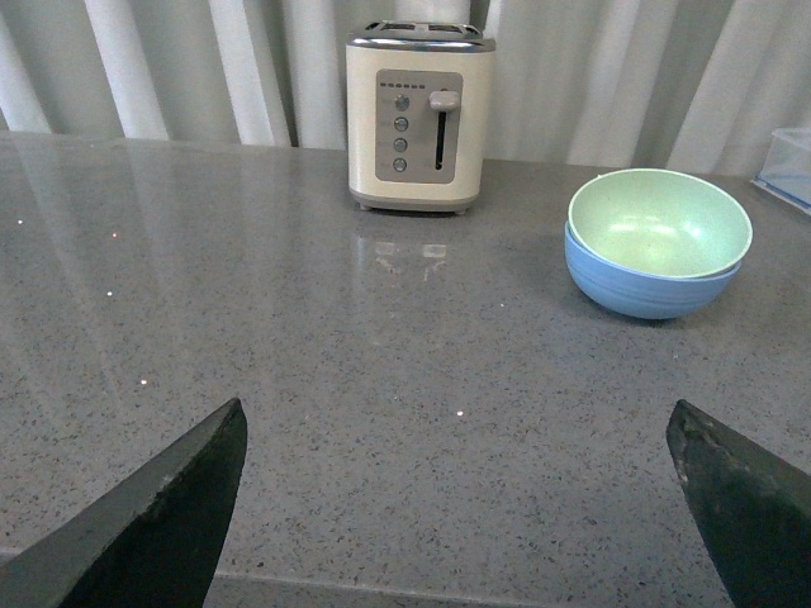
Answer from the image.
<question>Which way is the blue bowl at <638, 294> from the fingertips, left or right, and how far?</question>
<answer>Right: 0.168 metres.</answer>
<question>Which side of the fingers is the green bowl at <660, 222> on, and how far over?</question>
<answer>Right: 0.219 metres.</answer>
